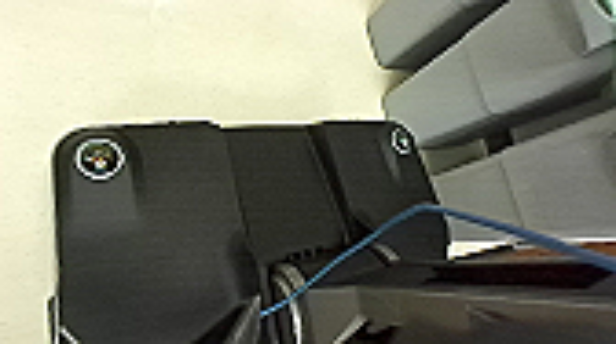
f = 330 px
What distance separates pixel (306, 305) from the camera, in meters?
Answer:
0.376 m
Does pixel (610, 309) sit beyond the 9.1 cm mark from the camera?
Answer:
yep
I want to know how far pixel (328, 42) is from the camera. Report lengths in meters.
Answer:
1.071 m
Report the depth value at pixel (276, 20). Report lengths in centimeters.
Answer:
99.7 cm
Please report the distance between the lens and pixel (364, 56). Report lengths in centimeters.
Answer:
113.8 cm
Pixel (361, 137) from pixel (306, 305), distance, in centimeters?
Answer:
37.0 cm
